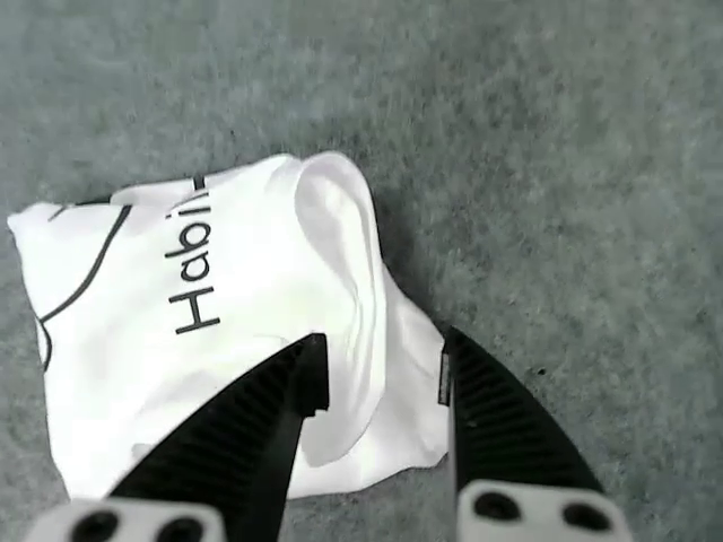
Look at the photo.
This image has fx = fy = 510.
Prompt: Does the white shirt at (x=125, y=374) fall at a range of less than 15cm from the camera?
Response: Nope.

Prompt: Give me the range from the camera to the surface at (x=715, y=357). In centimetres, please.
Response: That's 25.6cm.

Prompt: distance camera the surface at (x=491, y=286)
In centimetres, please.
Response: Its depth is about 24.6cm.

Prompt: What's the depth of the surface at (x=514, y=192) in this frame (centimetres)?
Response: Somewhere near 24.8cm.

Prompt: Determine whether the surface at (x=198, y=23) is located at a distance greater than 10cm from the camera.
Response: Yep.

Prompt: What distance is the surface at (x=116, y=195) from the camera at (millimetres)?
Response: The depth is 229mm.

